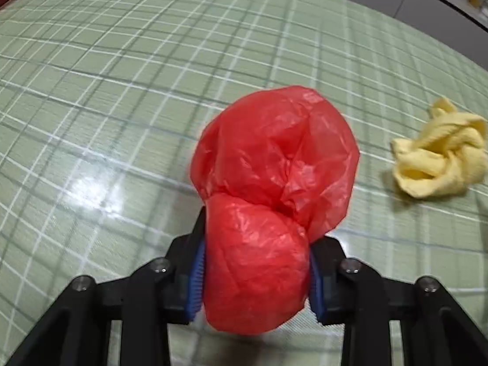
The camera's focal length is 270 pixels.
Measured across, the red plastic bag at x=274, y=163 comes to 5 cm.
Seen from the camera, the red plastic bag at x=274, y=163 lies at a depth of 10 cm.
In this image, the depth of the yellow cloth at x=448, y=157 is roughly 18 cm.
